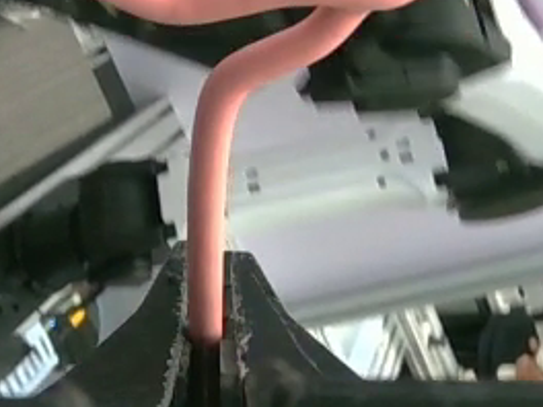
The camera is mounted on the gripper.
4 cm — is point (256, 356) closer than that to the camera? no
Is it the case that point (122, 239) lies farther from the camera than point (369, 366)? no
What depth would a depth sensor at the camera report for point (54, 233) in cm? 60.3 cm
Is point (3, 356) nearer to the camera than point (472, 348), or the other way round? point (3, 356)
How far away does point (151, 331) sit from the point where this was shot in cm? 10.4 cm
